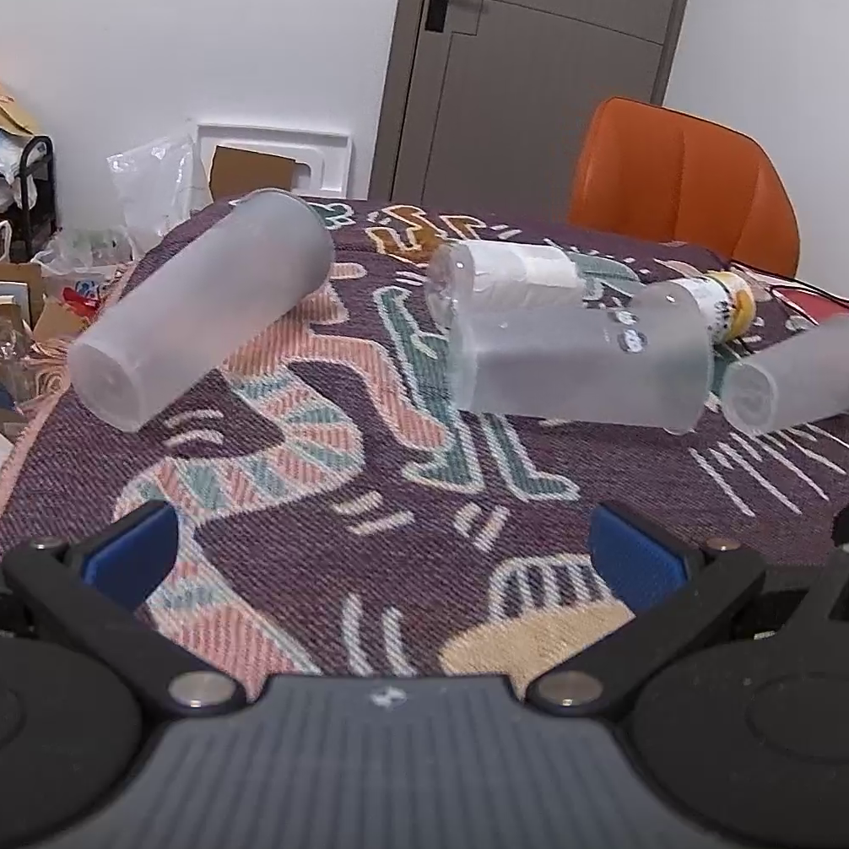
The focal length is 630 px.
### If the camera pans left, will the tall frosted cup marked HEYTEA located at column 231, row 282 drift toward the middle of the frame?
Yes.

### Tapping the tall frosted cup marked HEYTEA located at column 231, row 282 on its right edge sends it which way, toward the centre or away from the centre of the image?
Away from the centre.

